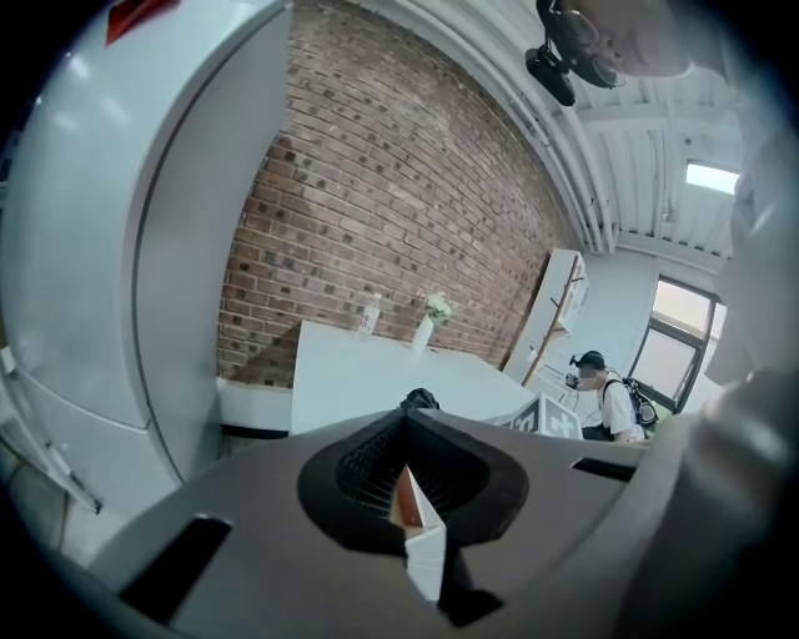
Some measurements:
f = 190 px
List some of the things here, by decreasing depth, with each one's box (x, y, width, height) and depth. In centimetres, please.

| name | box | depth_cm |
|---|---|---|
| white flower vase | [411, 315, 23, 39] | 92.3 |
| white bottle | [357, 293, 25, 43] | 78.6 |

